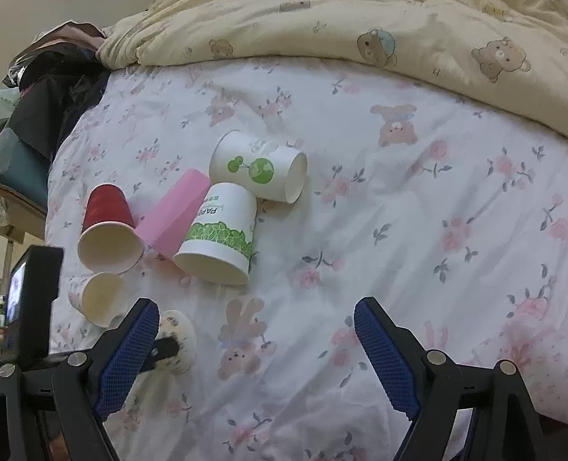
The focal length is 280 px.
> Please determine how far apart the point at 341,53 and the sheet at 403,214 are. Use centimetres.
23.0 cm
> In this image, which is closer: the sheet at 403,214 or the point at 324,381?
The point at 324,381 is the nearer one.
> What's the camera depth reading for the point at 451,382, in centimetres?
Depth: 6.2 cm.
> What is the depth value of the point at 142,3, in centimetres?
95.5 cm.
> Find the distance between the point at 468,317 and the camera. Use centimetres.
16.9 cm from the camera.
